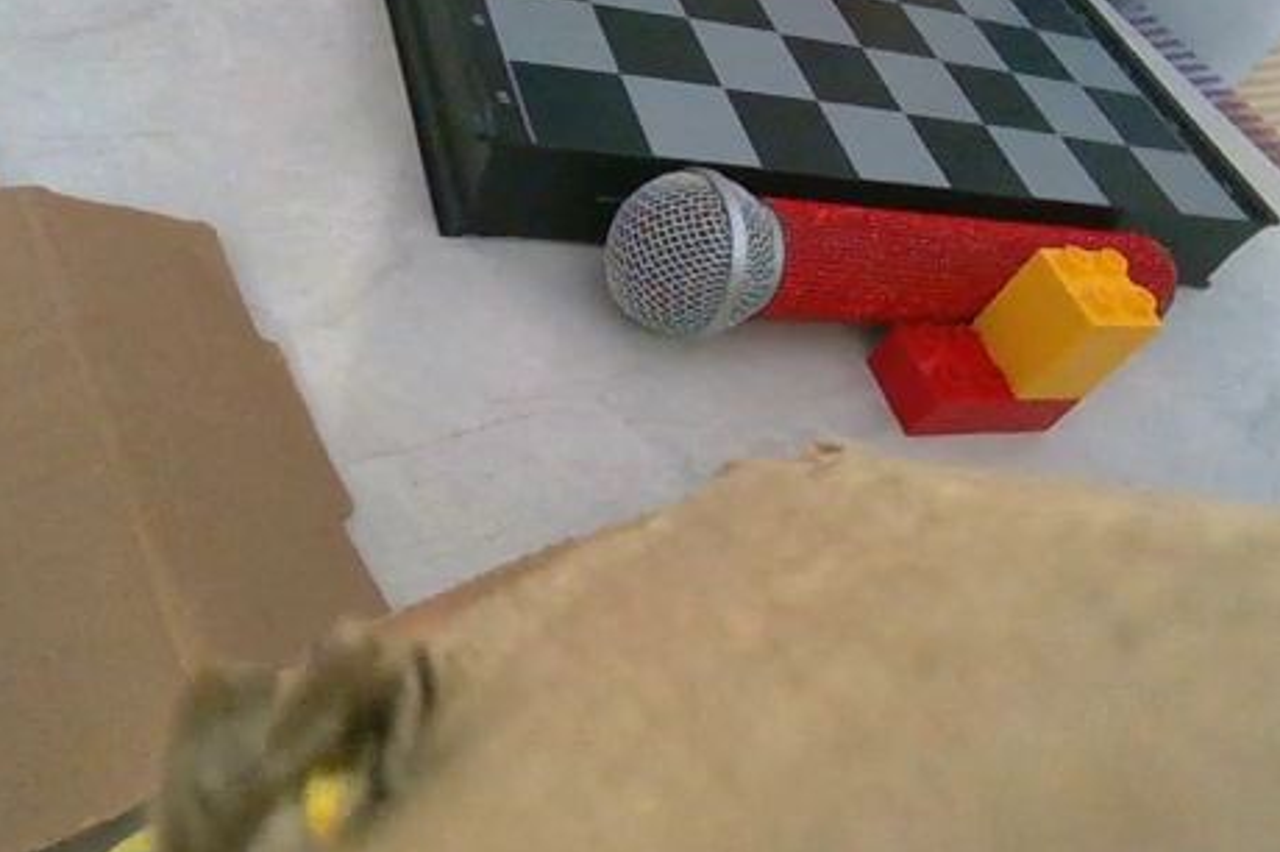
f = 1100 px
Question: Suppose the left side of the image were blacked out. Would the red cylinder at (880, 268) be hidden?
Options: no | yes
Answer: no

Question: Relative to the yellow brick at (1072, 313), is steering to the right a move away from or toward it?
Options: away from | toward
Answer: toward

